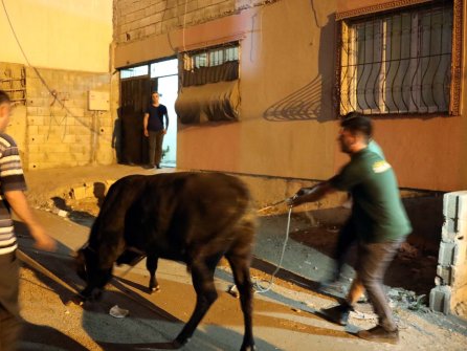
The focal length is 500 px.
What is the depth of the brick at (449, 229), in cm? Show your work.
Opposite edges: (449, 218), (448, 242)
Real span ≈ 21.0 cm
Apparent span = sqrt((449 - 448)^2 + (242 - 218)^2) = 24 px
Depth = focal length * real span / apparent span = 500 * 21.0 / 24 = 437.5 cm
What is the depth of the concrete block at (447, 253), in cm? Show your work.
Opposite edges: (447, 242), (444, 265)
Real span ≈ 20.4 cm
Apparent span = sqrt((447 - 444)^2 + (265 - 242)^2) = 23 px
Depth = focal length * real span / apparent span = 500 * 20.4 / 23 = 443.5 cm
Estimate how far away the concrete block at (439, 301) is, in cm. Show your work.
Opposite edges: (443, 285), (443, 313)
Real span ≈ 24.5 cm
Apparent span = 313 - 285 = 28 px
Depth = focal length * real span / apparent span = 500 * 24.5 / 28 = 437.5 cm
